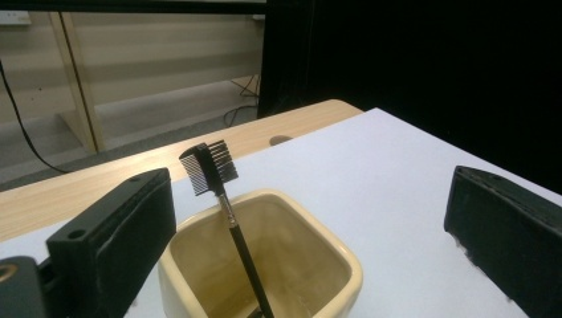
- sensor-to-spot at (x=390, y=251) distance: 0.30 m
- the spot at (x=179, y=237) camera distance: 0.15 m
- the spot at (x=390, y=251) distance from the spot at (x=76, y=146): 1.49 m
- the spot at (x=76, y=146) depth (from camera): 1.33 m
